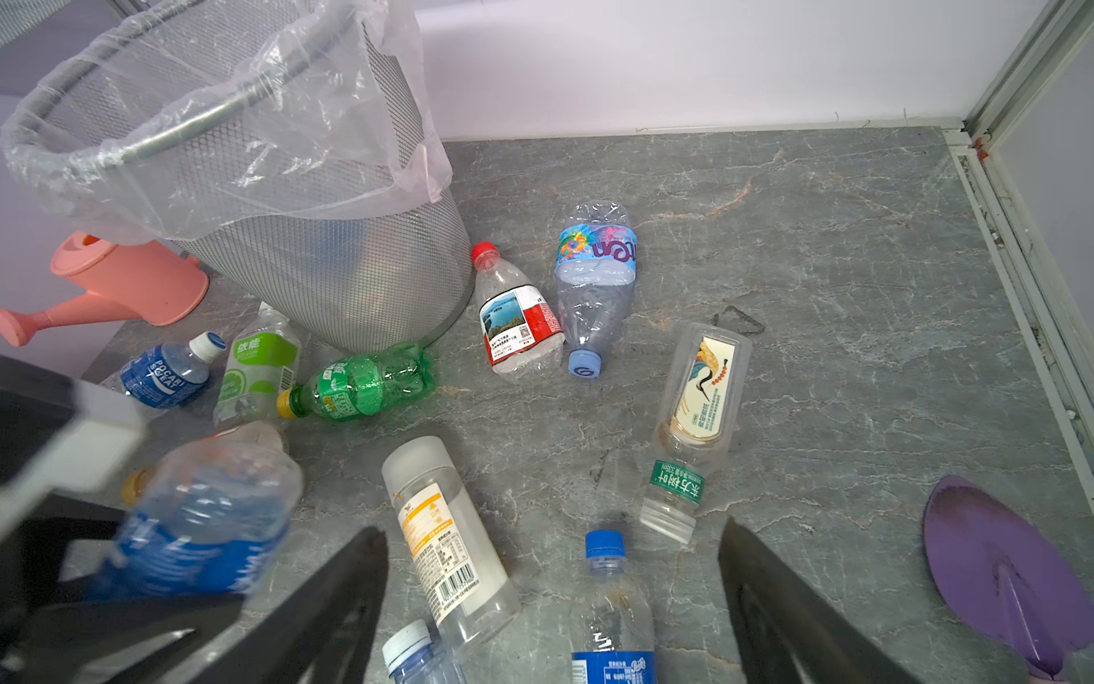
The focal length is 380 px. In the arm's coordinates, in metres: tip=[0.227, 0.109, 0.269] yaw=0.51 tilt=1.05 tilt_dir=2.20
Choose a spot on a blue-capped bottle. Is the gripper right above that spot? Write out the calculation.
Blue-capped bottle: pixel (610, 598)
Going straight down, the gripper lands at: (610, 584)
Offset right in the picture ≈ 0.000 m
Offset up in the picture ≈ -0.009 m
Picture right, in the arm's axes = (cos(yaw), sin(yaw)) = (cos(0.51), sin(0.51)) = (0.873, 0.488)
Picture up, in the arm's axes = (-sin(yaw), cos(yaw)) = (-0.488, 0.873)
Move = offset right × picture right + offset up × picture up = 0.000 × (0.873, 0.488) + (-0.009) × (-0.488, 0.873) = (0.004, -0.008) m
New position = tip + move = (0.227, 0.109) + (0.004, -0.008) = (0.231, 0.101) m
Length of the move = √(0.004² + (-0.008)²) = 0.009 m
Lined up (within 0.02 m)? 0.009 < 0.02, so yes
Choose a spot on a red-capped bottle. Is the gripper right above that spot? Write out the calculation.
Red-capped bottle: pixel (518, 319)
Going straight down, the gripper lands at: (610, 584)
Offset right in the picture ≈ -0.079 m
Offset up in the picture ≈ 0.221 m
Picture right, in the arm's axes = (cos(yaw), sin(yaw)) = (cos(0.51), sin(0.51)) = (0.873, 0.488)
Picture up, in the arm's axes = (-sin(yaw), cos(yaw)) = (-0.488, 0.873)
Move = offset right × picture right + offset up × picture up = -0.079 × (0.873, 0.488) + 0.221 × (-0.488, 0.873) = (-0.177, 0.154) m
New position = tip + move = (0.227, 0.109) + (-0.177, 0.154) = (0.050, 0.263) m
Length of the move = √((-0.177)² + 0.154²) = 0.235 m
Lined up (within 0.02 m)? 0.235 ≥ 0.02, so no
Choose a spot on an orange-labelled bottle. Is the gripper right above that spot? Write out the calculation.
Orange-labelled bottle: pixel (450, 544)
Going straight down, the gripper lands at: (610, 584)
Offset right in the picture ≈ -0.118 m
Offset up in the picture ≈ 0.022 m
Picture right, in the arm's axes = (cos(yaw), sin(yaw)) = (cos(0.51), sin(0.51)) = (0.873, 0.488)
Picture up, in the arm's axes = (-sin(yaw), cos(yaw)) = (-0.488, 0.873)
Move = offset right × picture right + offset up × picture up = -0.118 × (0.873, 0.488) + 0.022 × (-0.488, 0.873) = (-0.114, -0.038) m
New position = tip + move = (0.227, 0.109) + (-0.114, -0.038) = (0.113, 0.071) m
Length of the move = √((-0.114)² + (-0.038)²) = 0.120 m
Lined up (within 0.02 m)? 0.120 ≥ 0.02, so no
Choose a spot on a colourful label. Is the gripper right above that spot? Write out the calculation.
Colourful label: pixel (595, 278)
Going straight down, the gripper lands at: (610, 584)
Offset right in the picture ≈ 0.005 m, after correcting for the viewing angle (in raw pixels, the point is left of the landing spot)
Offset up in the picture ≈ 0.254 m
Picture right, in the arm's axes = (cos(yaw), sin(yaw)) = (cos(0.51), sin(0.51)) = (0.873, 0.488)
Picture up, in the arm's axes = (-sin(yaw), cos(yaw)) = (-0.488, 0.873)
Move = offset right × picture right + offset up × picture up = 0.005 × (0.873, 0.488) + 0.254 × (-0.488, 0.873) = (-0.120, 0.224) m
New position = tip + move = (0.227, 0.109) + (-0.120, 0.224) = (0.107, 0.333) m
Length of the move = √((-0.120)² + 0.224²) = 0.254 m
Lined up (within 0.02 m)? 0.254 ≥ 0.02, so no
